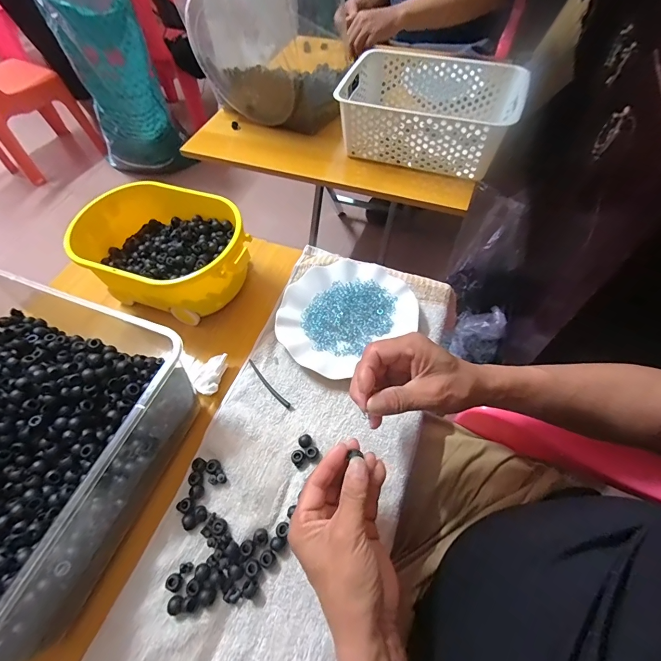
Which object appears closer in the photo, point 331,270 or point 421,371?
point 421,371

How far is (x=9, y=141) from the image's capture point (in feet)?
4.59

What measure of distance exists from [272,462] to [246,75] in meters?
0.70

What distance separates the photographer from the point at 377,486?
33.0 cm

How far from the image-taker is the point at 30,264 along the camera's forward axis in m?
1.45

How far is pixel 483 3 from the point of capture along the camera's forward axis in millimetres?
967

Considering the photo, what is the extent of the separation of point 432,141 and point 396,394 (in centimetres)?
49.7

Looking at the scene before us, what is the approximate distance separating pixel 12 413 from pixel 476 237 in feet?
3.49

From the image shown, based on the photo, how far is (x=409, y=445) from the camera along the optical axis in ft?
1.37

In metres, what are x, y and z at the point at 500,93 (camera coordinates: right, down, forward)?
(0.327, -0.456, 0.696)

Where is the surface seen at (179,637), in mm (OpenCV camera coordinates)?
(-138, 280, 331)

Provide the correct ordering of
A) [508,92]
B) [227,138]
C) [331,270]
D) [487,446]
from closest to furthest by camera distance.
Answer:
[487,446]
[331,270]
[508,92]
[227,138]

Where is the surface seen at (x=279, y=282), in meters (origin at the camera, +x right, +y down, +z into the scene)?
(-0.081, -0.077, 0.572)

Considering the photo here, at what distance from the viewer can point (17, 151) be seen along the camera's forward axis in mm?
1436

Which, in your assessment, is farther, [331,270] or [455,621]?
[331,270]

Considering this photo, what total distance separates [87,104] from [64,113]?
18.4 centimetres

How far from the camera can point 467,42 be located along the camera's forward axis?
1.01m

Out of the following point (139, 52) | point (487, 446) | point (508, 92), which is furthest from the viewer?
point (139, 52)

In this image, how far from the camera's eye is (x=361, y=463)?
1.031 ft

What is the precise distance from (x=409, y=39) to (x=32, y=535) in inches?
49.61

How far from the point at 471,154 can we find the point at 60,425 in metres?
0.70

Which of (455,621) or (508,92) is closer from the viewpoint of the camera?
(455,621)

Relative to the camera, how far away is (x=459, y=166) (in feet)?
2.13
